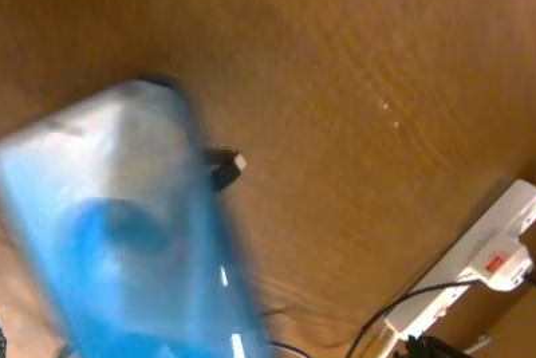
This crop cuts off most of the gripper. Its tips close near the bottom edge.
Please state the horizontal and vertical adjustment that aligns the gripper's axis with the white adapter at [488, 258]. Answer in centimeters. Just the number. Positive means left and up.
-26.8, -15.9
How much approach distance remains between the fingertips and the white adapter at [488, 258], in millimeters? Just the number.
282
